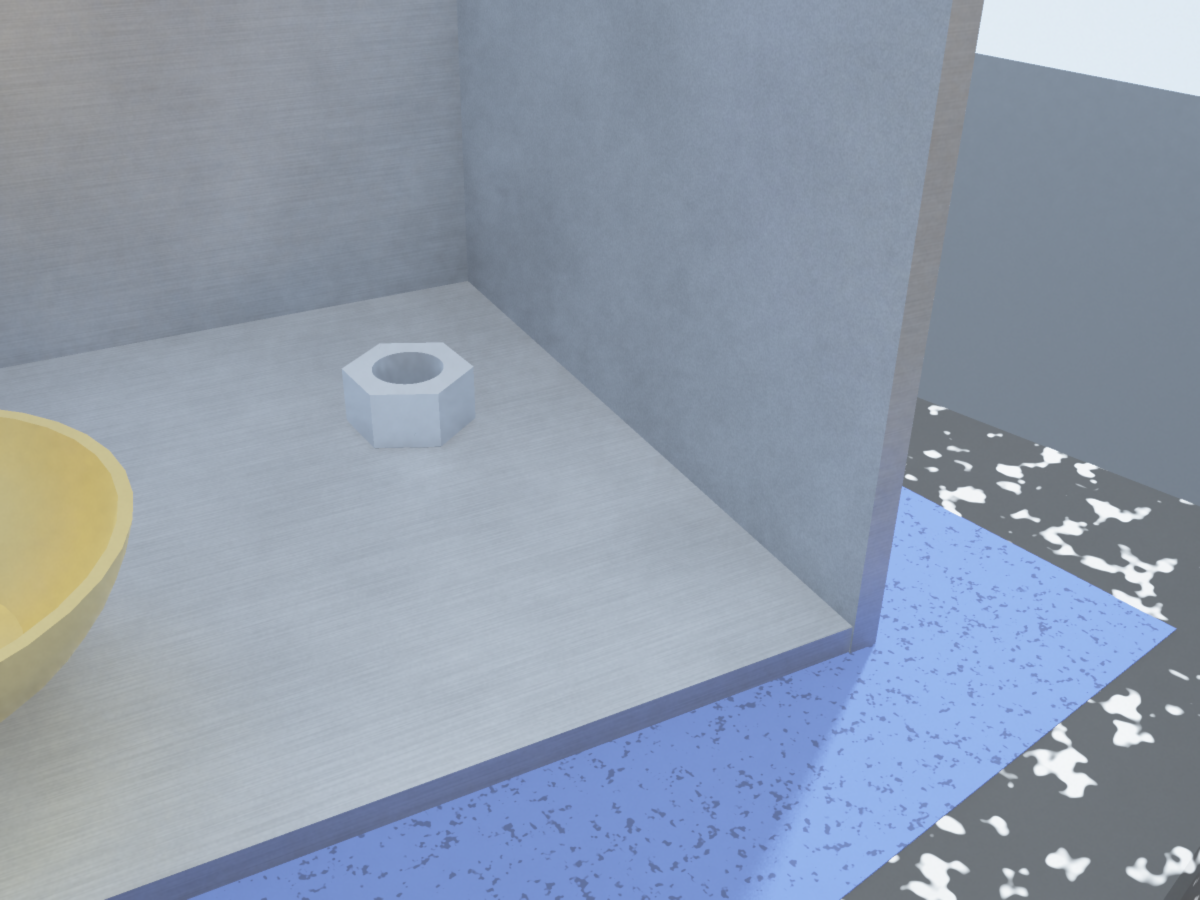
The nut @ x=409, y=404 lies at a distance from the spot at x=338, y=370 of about 57 mm.
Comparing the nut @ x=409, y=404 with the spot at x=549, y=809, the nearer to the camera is the spot at x=549, y=809.
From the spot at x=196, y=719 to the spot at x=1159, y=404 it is 2404 mm.
